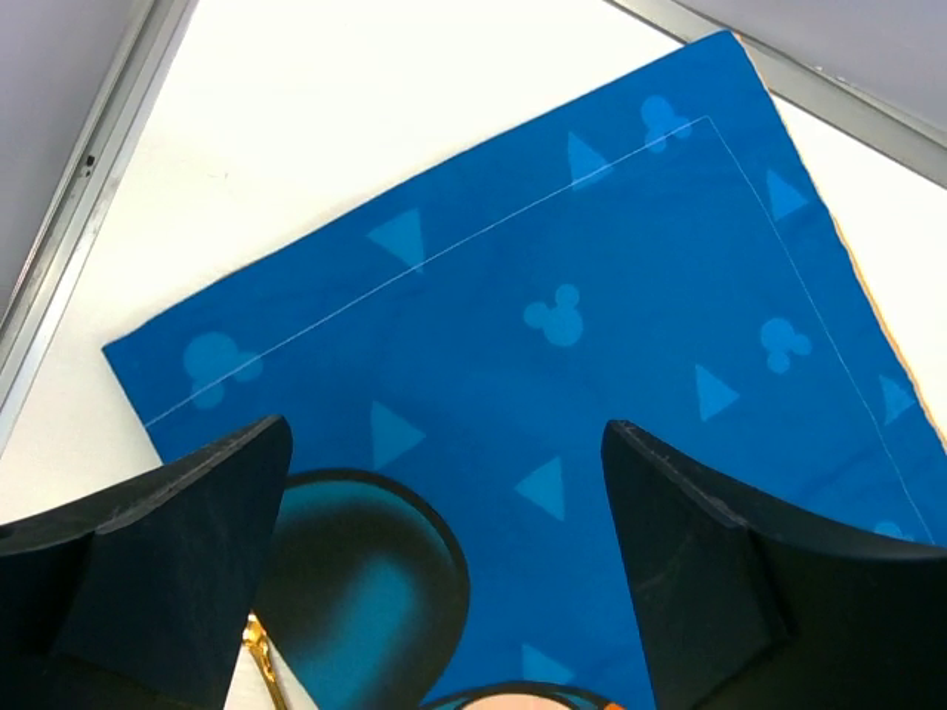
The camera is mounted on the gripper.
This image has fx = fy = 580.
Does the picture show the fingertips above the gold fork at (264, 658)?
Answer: Yes
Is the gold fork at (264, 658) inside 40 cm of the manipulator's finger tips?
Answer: Yes
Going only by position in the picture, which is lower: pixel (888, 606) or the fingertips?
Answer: Pixel (888, 606)
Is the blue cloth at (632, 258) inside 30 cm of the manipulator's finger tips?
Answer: Yes
